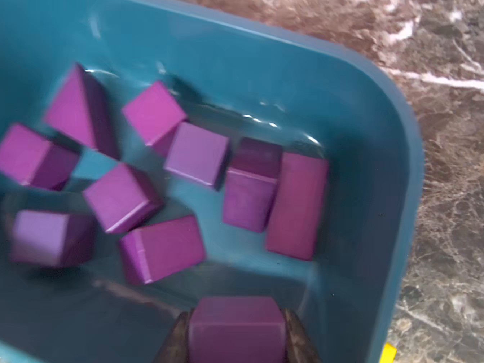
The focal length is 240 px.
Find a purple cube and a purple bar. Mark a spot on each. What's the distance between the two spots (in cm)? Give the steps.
Purple cube: at (237, 329), depth ≈ 7.9 cm
Purple bar: at (295, 218), depth ≈ 14.7 cm
Gap across the image ≈ 4.4 cm
Depth gap = 14.7 - 7.9 = 6.8 cm
Distance = sqrt(gap across the image^2 + depth gap^2) = sqrt(4.4^2 + 6.8^2) = 8.1 cm
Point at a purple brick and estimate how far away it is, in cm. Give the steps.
Location: (254, 168)
Edges: (225, 178), (275, 190)
Apparent size = sqrt((275 - 225)^2 + (190 - 178)^2) = 51 px
Real size ≈ 3.0 cm
Depth = focal length * real size / apparent size = 240 * 3.0 / 51 = 14.1 cm
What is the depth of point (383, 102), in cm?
10.9
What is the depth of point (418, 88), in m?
0.170
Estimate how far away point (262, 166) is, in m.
0.143
